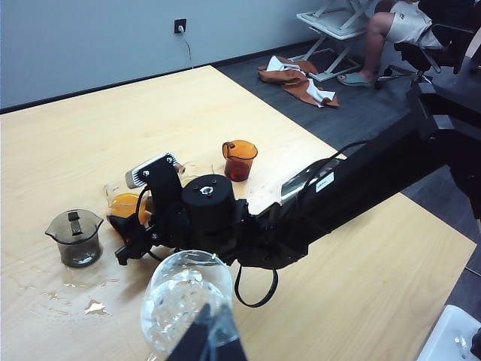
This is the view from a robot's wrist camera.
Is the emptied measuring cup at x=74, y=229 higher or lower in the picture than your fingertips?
Higher.

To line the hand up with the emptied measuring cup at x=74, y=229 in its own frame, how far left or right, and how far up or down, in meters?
0.235 meters to the left; 0.211 meters down.

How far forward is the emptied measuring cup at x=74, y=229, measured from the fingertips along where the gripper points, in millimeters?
320 millimeters.

